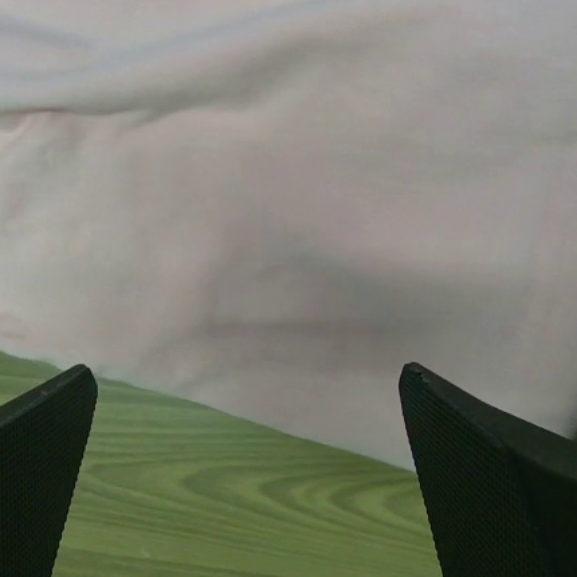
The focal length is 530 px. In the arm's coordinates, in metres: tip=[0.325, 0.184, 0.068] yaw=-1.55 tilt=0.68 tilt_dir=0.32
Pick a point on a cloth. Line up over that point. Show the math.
Cloth: at (244, 197)
Going straight down, the gripper lands at: (282, 328)
Gap right in the picture ≈ -0.013 m
Gap up in the picture ≈ 0.048 m
Picture right, in the arm's axes = (cos(yaw), sin(yaw)) = (cos(-1.55), sin(-1.55)) = (0.021, -1.000)
Picture up, in the arm's axes = (-sin(yaw), cos(yaw)) = (1.000, 0.021)
Move = gap right × picture right + gap up × picture up = -0.013 × (0.021, -1.000) + 0.048 × (1.000, 0.021) = (0.048, 0.014) m
Goal = tip + move = (0.325, 0.184) + (0.048, 0.014) = (0.373, 0.198) m
Length of the move = √(0.048² + 0.014²) = 0.050 m
Lined up before the move (within 0.02 m)? 0.050 ≥ 0.02, so no
